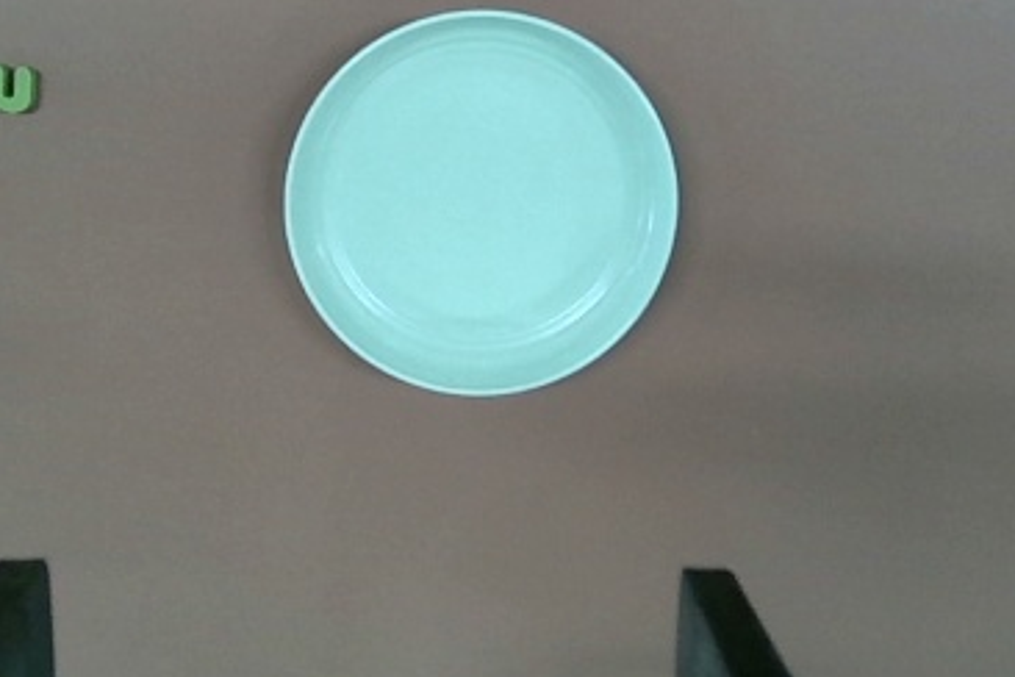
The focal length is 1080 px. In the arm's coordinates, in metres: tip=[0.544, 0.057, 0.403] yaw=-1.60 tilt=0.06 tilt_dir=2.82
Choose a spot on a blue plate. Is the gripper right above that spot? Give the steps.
Blue plate: pixel (483, 181)
Spot straight below the gripper: (430, 180)
Gap right in the image: about 0.027 m
Gap up in the image: about 0.000 m
Image right, in the arm's axes = (cos(yaw), sin(yaw)) = (cos(-1.60), sin(-1.60)) = (-0.029, -1.000)
Image up, in the arm's axes = (-sin(yaw), cos(yaw)) = (1.000, -0.029)
Move = gap right * image right + gap up * image up = 0.027 * (-0.029, -1.000) + 0.000 * (1.000, -0.029) = (-0.001, -0.027) m
Goal = tip + move = (0.544, 0.057) + (-0.001, -0.027) = (0.543, 0.030) m
Length of the move = sqrt((-0.001)^2 + (-0.027)^2) = 0.027 m
Lined up (within 0.02 m)? 0.027 >= 0.02, so no
